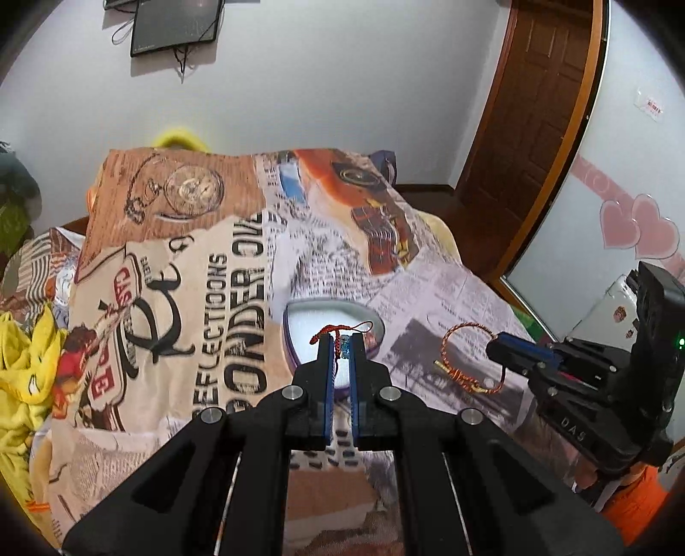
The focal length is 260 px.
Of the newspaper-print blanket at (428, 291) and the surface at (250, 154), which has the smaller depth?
the newspaper-print blanket at (428, 291)
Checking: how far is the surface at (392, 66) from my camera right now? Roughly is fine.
117 cm
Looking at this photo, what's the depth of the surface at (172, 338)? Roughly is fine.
21 cm
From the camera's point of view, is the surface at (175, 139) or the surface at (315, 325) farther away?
the surface at (175, 139)
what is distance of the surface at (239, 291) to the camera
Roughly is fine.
28 cm
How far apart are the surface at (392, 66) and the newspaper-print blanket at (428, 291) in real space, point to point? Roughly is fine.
151 cm
